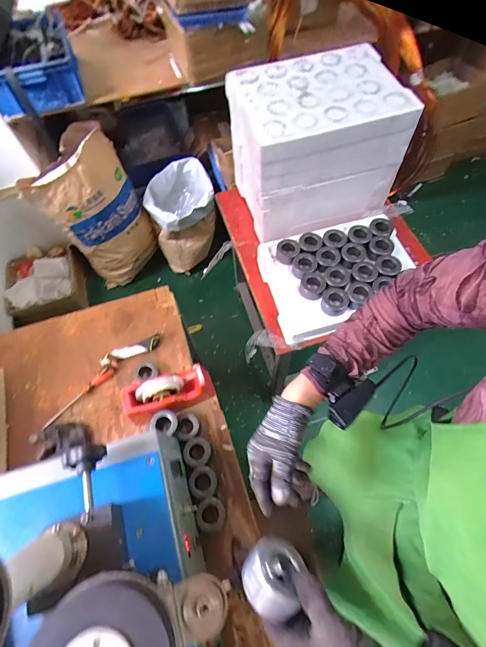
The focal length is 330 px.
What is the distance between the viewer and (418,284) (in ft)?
1.250

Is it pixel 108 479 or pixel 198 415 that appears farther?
pixel 198 415

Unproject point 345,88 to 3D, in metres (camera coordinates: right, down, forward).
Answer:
(0.233, -0.537, 0.748)

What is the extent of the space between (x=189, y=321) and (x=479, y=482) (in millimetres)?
1438

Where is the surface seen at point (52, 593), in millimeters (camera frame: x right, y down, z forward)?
(-253, 360, 436)

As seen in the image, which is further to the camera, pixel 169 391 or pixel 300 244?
pixel 300 244

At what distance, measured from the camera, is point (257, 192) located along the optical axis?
2.664 feet

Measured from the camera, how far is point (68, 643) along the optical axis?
0.951 feet

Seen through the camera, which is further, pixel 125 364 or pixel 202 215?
pixel 202 215

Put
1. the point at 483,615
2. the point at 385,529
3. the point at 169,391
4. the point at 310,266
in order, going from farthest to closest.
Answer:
the point at 310,266 → the point at 169,391 → the point at 385,529 → the point at 483,615

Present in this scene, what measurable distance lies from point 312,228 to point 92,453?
0.798 metres

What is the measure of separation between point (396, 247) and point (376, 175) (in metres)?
0.203

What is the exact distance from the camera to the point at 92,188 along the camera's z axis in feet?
4.280

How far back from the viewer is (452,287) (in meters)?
0.320

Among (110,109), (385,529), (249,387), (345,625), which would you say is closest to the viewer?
(345,625)

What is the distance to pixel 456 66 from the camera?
1.568 metres

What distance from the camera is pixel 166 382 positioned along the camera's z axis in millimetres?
731

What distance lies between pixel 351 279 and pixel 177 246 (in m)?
1.030

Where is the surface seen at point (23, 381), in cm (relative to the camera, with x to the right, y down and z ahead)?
(-57.4, 15.1, 85.5)

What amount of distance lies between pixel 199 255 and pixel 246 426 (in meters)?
0.904

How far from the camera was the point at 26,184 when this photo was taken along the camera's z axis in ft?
4.016

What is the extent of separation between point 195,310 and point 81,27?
132.8 cm

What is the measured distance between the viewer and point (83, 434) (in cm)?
76.4
